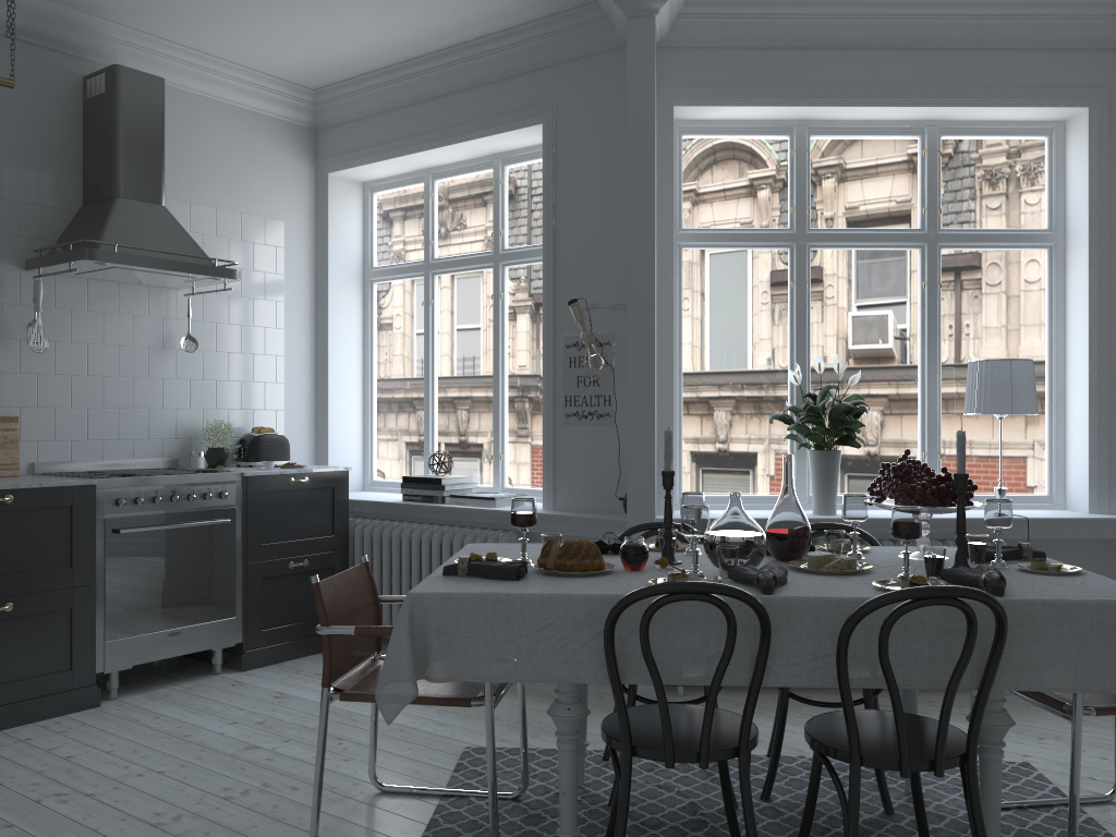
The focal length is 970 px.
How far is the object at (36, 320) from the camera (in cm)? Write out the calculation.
Endpoints: (33, 278), (38, 352)
Physical span ≈ 35.9 cm
Apparent span = sqrt((38 - 33)^2 + (352 - 278)^2) = 74 px
Distance from the camera = focal length * physical span / apparent span = 970 * 35.9 / 74 = 470.6 cm
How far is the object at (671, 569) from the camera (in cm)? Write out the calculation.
Endpoints: (655, 560), (686, 577)
Physical span ≈ 10.9 cm
Apparent span = sqrt((686 - 655)^2 + (577 - 560)^2) = 35 px
Distance from the camera = focal length * physical span / apparent span = 970 * 10.9 / 35 = 302.1 cm
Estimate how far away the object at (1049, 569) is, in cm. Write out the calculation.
Endpoints: (1016, 567), (1081, 569)
Physical span ≈ 20.1 cm
Apparent span = sqrt((1081 - 1016)^2 + (569 - 567)^2) = 65 px
Distance from the camera = focal length * physical span / apparent span = 970 * 20.1 / 65 = 300.0 cm
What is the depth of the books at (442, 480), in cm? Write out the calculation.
Endpoints: (402, 480), (474, 480)
Physical span ≈ 41.8 cm
Apparent span = 474 - 402 = 72 px
Distance from the camera = focal length * physical span / apparent span = 970 * 41.8 / 72 = 563.1 cm
